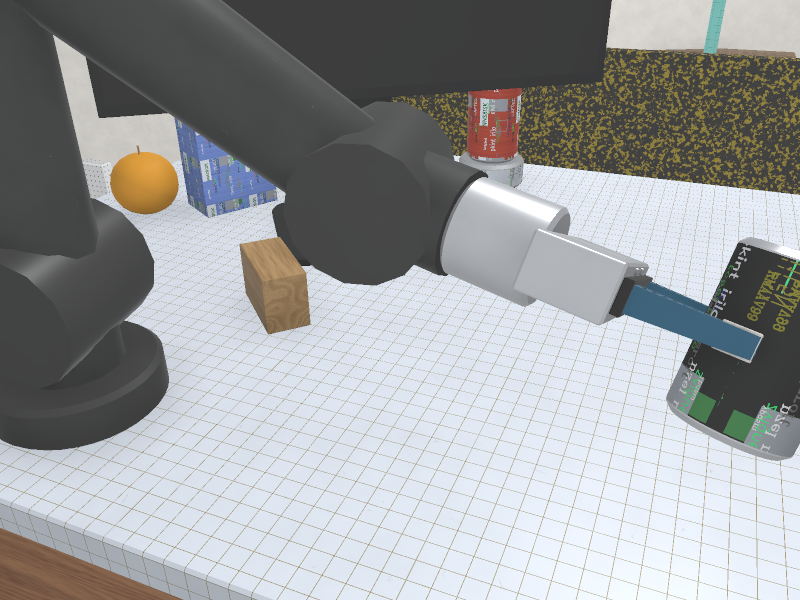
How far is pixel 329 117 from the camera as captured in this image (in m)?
0.454

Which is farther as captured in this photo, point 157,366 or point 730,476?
point 157,366

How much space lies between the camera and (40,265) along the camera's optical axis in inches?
17.85

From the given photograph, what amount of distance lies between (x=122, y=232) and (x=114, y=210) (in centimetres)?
2.0

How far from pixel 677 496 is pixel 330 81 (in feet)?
1.702

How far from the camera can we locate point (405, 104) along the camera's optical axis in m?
0.527

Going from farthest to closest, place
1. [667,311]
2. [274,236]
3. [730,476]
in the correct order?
[274,236] > [730,476] > [667,311]

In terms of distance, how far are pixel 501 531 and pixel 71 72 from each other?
10.033ft

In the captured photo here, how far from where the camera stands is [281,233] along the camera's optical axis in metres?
0.804

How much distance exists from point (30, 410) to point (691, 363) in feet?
1.393

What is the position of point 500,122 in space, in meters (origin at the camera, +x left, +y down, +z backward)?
(-0.125, -0.221, -0.899)

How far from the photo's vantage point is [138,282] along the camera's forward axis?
0.531 metres

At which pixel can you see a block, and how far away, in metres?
(275,285), 0.616 metres

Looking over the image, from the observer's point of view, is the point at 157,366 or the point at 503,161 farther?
the point at 503,161

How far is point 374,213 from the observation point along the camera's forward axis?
0.460 metres

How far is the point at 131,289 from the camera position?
1.715 feet

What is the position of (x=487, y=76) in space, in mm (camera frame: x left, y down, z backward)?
(-95, -243, -786)

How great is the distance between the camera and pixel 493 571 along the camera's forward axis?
40.8 centimetres
